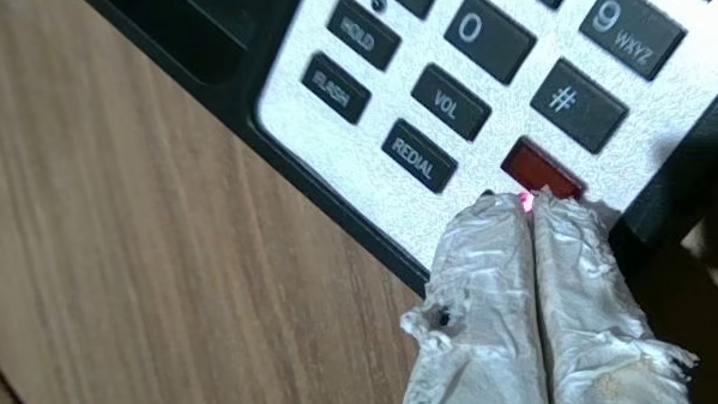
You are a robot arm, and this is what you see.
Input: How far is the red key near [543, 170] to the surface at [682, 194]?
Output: It comes to 2.4 cm.
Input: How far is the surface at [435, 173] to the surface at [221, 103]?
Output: It comes to 5.3 cm.
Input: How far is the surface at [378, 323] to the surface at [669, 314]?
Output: It comes to 6.9 cm.
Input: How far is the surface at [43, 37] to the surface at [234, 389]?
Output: It comes to 11.0 cm.
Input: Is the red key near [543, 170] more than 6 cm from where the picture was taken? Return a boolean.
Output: true
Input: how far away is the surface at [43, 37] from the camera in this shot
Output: 22.8 cm.
